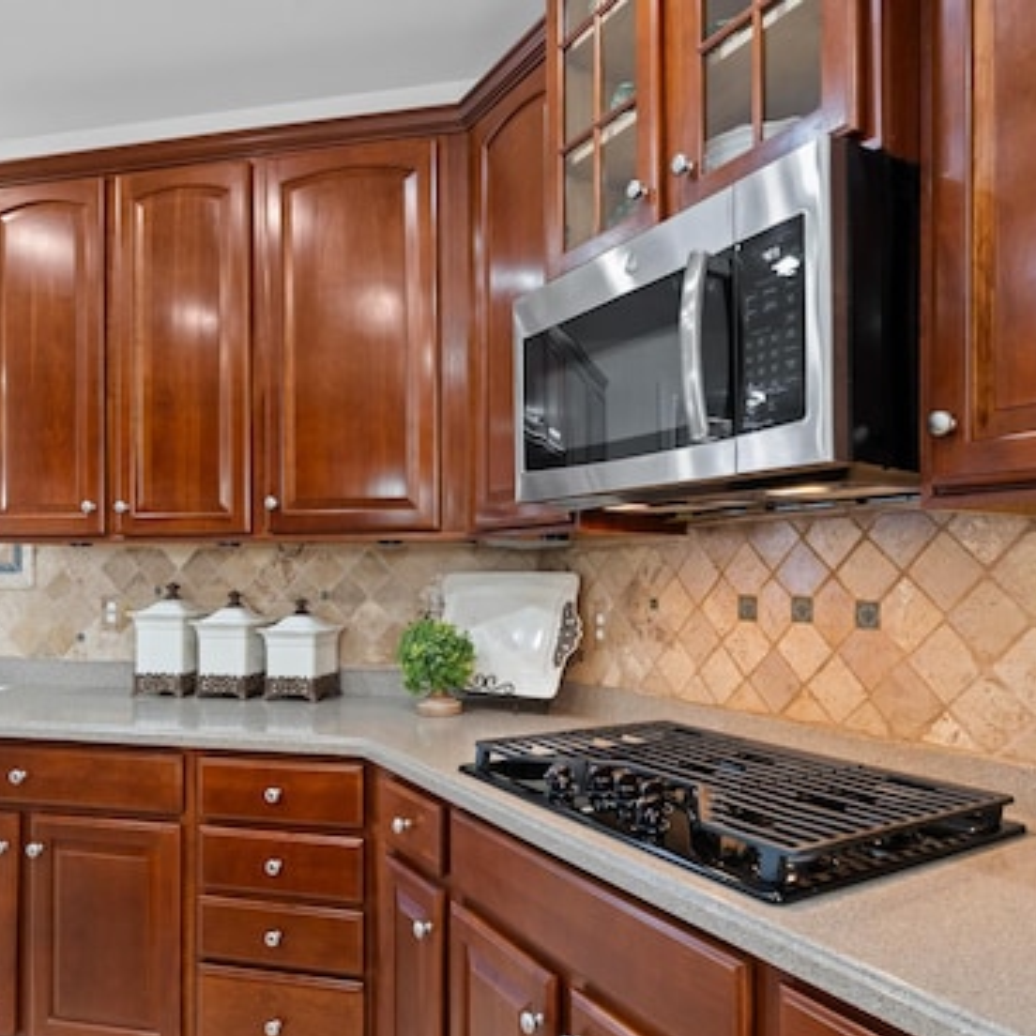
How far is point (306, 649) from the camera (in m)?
2.516
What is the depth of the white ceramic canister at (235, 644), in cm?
255.1
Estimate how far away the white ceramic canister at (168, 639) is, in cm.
261.3
